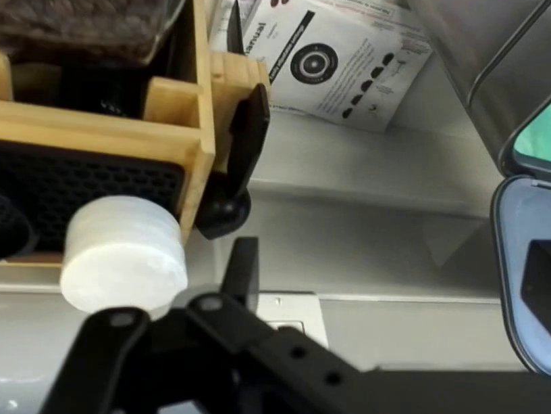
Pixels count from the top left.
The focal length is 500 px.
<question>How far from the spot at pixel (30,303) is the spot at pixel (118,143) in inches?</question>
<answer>5.6</answer>
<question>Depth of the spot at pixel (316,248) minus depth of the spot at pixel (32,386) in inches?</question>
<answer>4.4</answer>
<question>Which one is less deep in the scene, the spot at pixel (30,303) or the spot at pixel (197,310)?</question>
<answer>spot at pixel (197,310)</answer>
